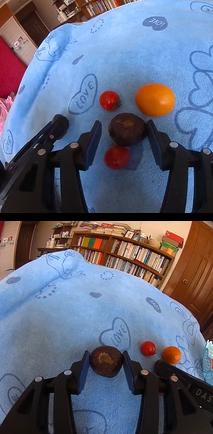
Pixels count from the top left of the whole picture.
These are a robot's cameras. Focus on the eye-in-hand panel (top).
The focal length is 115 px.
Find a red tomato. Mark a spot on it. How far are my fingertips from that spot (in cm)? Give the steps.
Where the fingertips would meet: pixel (124, 125), depth ≈ 12.9 cm
Red tomato: pixel (109, 100), depth ≈ 14.2 cm
Ahead = object depth - fingertip depth = 14.2 - 12.9 = 1.3 cm
Right of the fingertips ≈ -1.9 cm
Down from the fingertips ≈ -2.8 cm
Total distance = √(ahead² + right² + down²) = √(1.3² + (-1.9)² + (-2.8)²) = 3.6 cm
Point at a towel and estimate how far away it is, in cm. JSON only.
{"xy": [162, 45], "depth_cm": 18.1}
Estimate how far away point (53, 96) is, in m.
0.225
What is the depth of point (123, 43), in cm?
22.4
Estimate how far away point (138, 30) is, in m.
0.236
